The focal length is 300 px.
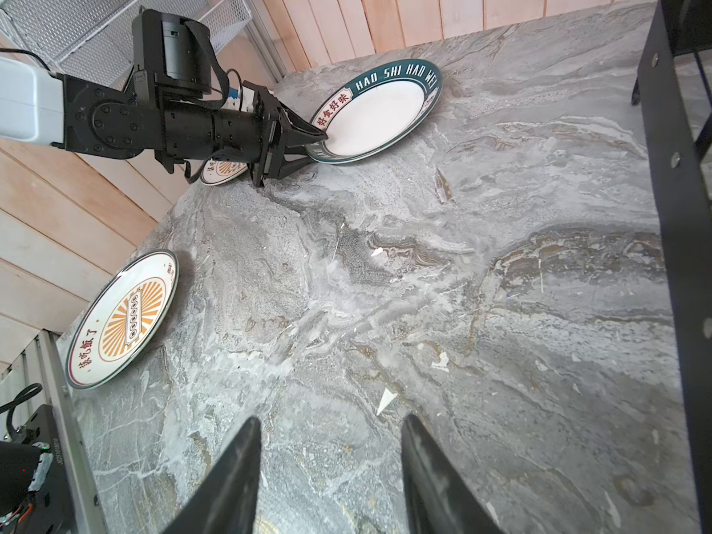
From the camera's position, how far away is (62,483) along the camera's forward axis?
288mm

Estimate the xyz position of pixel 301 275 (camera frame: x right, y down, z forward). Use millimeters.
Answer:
(-63, 8, 327)

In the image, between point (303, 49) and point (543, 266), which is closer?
point (543, 266)

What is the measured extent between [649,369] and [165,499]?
0.362 metres

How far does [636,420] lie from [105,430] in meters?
0.466

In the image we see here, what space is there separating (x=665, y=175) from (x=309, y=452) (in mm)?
285

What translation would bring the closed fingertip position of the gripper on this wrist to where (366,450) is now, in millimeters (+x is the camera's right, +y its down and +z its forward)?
(16, 71, 118)

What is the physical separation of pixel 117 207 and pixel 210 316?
0.401 metres

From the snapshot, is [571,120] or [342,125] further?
[342,125]

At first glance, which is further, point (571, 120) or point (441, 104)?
point (441, 104)

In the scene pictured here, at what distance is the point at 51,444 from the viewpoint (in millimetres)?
322

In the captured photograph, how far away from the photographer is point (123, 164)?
54.8cm

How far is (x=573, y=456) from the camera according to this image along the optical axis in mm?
176

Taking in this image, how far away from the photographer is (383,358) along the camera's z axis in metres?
0.243

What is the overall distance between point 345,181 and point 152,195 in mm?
471

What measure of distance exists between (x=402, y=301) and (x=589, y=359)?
0.126 metres

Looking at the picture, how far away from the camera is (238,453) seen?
73 millimetres

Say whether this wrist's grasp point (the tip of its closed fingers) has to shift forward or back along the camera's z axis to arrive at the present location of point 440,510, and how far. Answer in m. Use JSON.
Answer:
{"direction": "back", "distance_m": 0.024}

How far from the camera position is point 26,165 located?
1.462 ft

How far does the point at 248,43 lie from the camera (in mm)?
670

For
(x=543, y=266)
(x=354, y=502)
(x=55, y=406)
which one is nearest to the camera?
(x=354, y=502)

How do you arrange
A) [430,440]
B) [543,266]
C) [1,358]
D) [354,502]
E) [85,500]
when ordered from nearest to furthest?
[430,440]
[354,502]
[543,266]
[85,500]
[1,358]

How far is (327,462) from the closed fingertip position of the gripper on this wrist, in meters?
0.149

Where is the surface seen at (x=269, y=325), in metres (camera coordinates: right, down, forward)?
(-0.093, 0.057, 0.307)

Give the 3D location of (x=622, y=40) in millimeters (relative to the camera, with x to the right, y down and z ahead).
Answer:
(269, -215, 325)

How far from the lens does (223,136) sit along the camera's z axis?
1.065ft

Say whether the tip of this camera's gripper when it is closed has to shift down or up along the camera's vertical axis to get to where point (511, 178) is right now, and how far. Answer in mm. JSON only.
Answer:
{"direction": "up", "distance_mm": 126}
